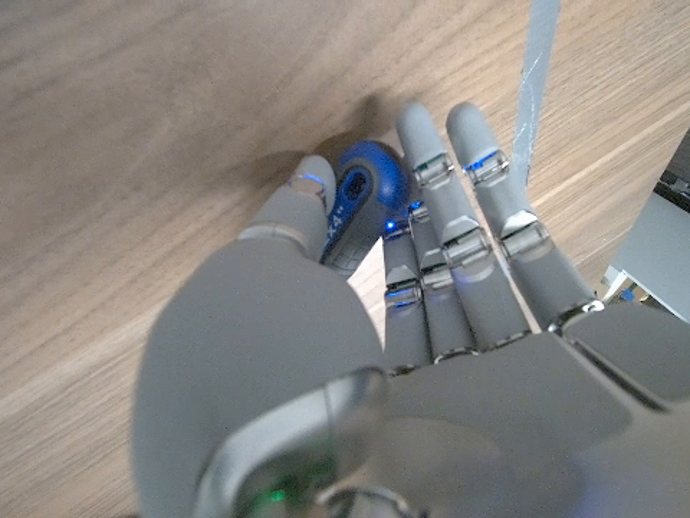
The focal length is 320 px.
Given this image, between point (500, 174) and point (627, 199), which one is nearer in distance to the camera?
point (500, 174)

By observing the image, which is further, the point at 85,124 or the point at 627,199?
the point at 627,199

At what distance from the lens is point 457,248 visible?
3.99 inches

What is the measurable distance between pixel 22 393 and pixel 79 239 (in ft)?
0.293

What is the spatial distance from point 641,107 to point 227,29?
0.976 feet

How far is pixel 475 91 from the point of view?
0.528 ft

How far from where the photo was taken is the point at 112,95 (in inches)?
4.37

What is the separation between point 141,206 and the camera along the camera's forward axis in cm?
13.5

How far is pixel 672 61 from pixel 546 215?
0.124 metres

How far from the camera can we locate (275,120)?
13.4cm

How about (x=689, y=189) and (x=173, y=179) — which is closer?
(x=173, y=179)

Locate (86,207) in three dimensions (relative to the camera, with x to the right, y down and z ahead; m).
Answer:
(-0.092, -0.016, 0.128)

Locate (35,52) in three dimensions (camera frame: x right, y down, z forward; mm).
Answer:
(-83, -51, 100)

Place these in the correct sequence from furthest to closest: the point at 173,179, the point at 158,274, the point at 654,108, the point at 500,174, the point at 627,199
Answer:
the point at 627,199 → the point at 654,108 → the point at 158,274 → the point at 173,179 → the point at 500,174

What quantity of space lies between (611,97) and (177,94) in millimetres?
264

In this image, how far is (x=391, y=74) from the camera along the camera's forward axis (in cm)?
13.9

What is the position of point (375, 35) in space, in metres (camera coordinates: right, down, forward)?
(0.013, -0.080, 0.128)

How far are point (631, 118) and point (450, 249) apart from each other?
0.253 m

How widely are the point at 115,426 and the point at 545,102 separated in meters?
0.319

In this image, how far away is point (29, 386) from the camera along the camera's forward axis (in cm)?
16.5

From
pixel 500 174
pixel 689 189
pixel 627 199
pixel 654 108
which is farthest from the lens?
pixel 689 189

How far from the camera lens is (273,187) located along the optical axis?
15.1cm

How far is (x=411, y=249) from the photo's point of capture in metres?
0.131
